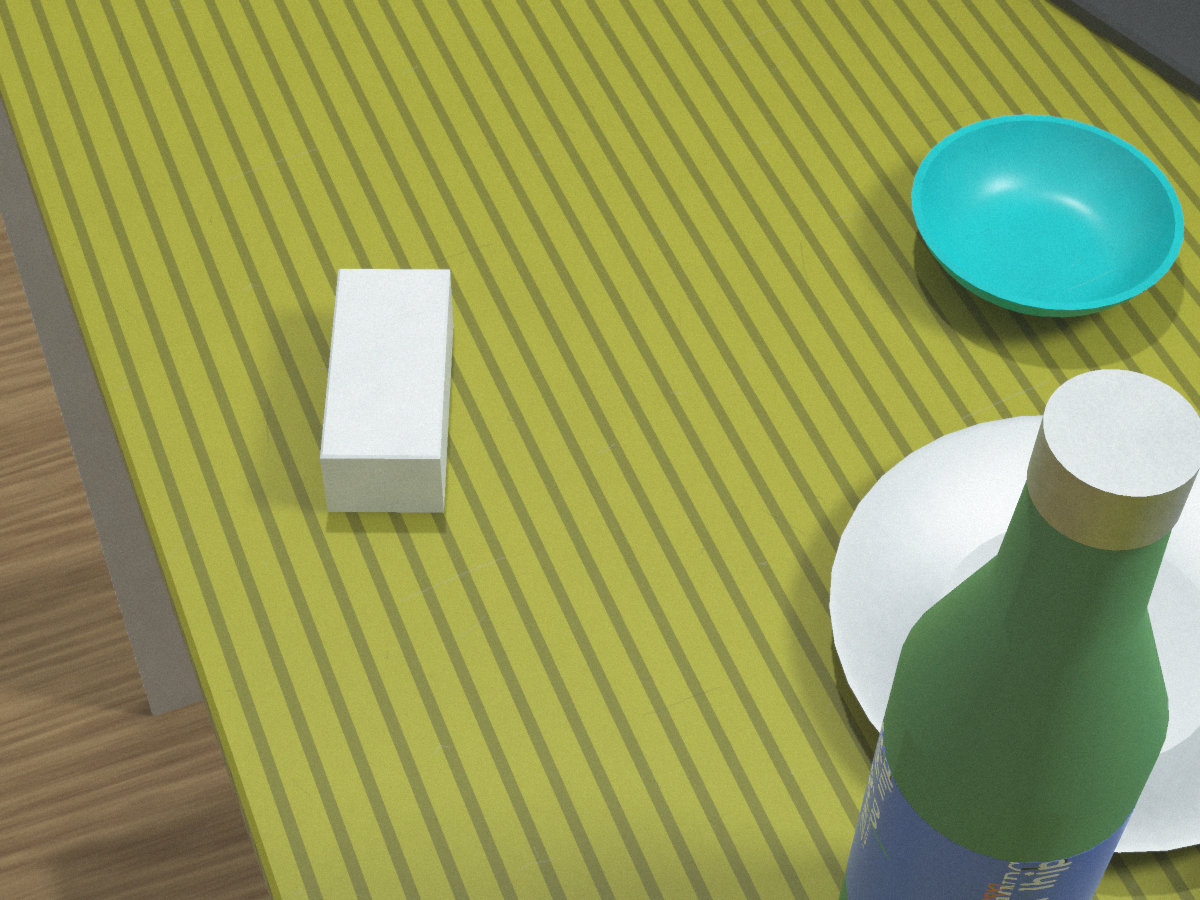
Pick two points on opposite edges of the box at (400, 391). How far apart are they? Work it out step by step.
Physical span: about 3.8 cm
Edges: (327, 387), (449, 394)
Span in pixels = sqrt((449 - 327)^2 + (394 - 387)^2) = 122 px
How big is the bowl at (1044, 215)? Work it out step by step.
Physical span: about 9.2 cm
Edges: (911, 193), (1182, 239)
Span in pixels = sqrt((1182 - 911)^2 + (239 - 193)^2) = 275 px
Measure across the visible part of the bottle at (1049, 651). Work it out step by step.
Physical span: about 5.3 cm
Edges: (919, 619), (1163, 679)
Span in pixels = sqrt((1163 - 919)^2 + (679 - 619)^2) = 251 px
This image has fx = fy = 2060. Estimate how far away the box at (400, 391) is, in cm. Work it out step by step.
Depth = focal length * physical span / span in pixels = 2060 * 3.8 / 122 = 64.2 cm
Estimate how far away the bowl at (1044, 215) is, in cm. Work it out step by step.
Depth = focal length * physical span / span in pixels = 2060 * 9.2 / 275 = 68.9 cm
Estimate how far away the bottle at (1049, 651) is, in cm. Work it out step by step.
Depth = focal length * physical span / span in pixels = 2060 * 5.3 / 251 = 43.5 cm
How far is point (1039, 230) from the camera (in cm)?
72.7
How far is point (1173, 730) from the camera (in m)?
0.604
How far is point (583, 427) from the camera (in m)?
0.674
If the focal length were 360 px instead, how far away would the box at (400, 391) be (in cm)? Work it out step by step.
Depth = focal length * physical span / span in pixels = 360 * 3.8 / 122 = 11.2 cm
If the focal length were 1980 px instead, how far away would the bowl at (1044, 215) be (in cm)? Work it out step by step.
Depth = focal length * physical span / span in pixels = 1980 * 9.2 / 275 = 66.2 cm
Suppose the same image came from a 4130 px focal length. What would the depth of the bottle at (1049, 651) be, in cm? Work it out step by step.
Depth = focal length * physical span / span in pixels = 4130 * 5.3 / 251 = 87.2 cm
